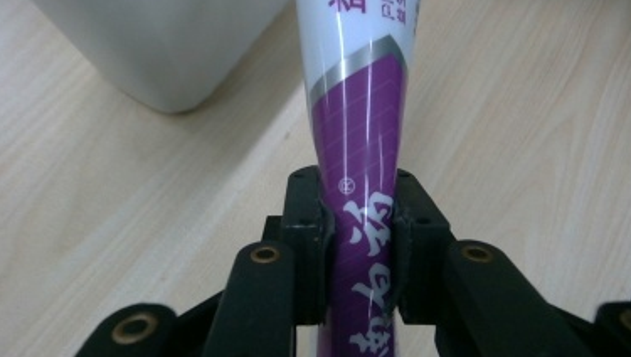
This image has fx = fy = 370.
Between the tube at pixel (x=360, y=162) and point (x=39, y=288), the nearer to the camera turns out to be the tube at pixel (x=360, y=162).
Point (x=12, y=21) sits 21 centimetres from the camera.
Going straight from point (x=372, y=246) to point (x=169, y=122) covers 15 centimetres.
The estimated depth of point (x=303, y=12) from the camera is 9 centimetres.
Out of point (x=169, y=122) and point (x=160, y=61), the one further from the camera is point (x=169, y=122).
